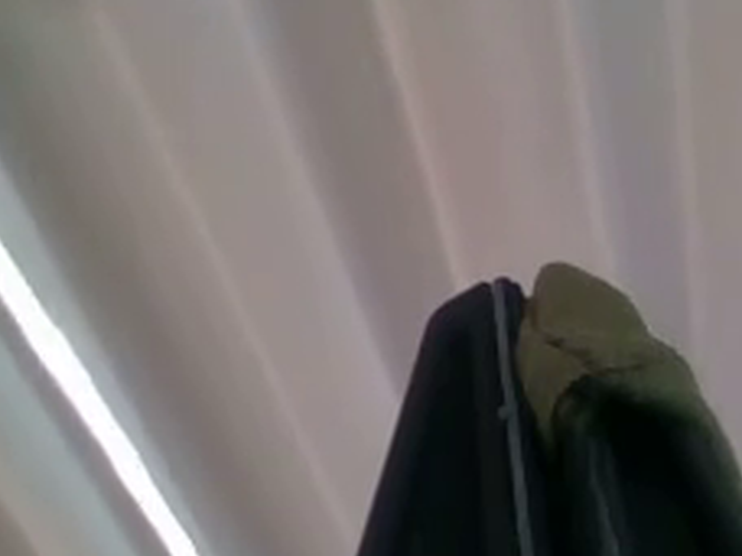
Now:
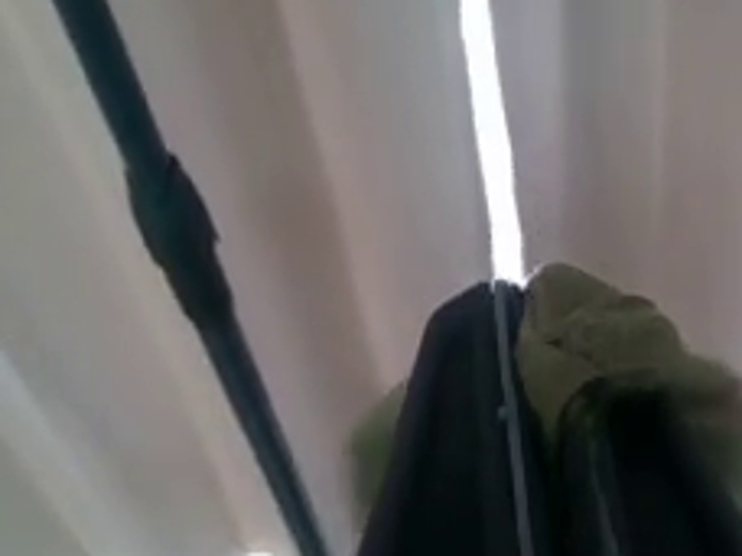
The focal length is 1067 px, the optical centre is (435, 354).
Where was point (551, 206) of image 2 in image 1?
[145, 397]
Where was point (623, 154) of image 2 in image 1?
[211, 336]
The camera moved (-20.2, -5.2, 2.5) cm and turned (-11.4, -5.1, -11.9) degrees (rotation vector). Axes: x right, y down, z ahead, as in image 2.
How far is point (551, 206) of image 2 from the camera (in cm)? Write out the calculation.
Match in image 1: (145, 397)
Lens distortion: small
Without the rotation = (145, 397) rotated by (11.4, 5.1, 11.9) degrees = (260, 135)
Parallax in x = 260 - 551 = -291 px
Pixels from centre = 260 - 435 = -175 px
Depth = (focal length · move right - pixels from centre · move ahead) / parallax = (1067 · (-20.2) - (-175) · 2.5) / (-291) = (-21553.4 - (-437.5)) / (-291) = -21115.9 / (-291) = 72.6 cm
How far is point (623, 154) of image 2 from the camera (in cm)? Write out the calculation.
Match in image 1: (211, 336)
Lens distortion: small
Without the rotation = (211, 336) rotated by (11.4, 5.1, 11.9) degrees = (334, 86)
Parallax in x = 334 - 623 = -289 px
Pixels from centre = 334 - 435 = -101 px
Depth = (focal length · move right - pixels from centre · move ahead) / parallax = (1067 · (-20.2) - (-101) · 2.5) / (-289) = (-21553.4 - (-252.5)) / (-289) = -21300.9 / (-289) = 73.7 cm
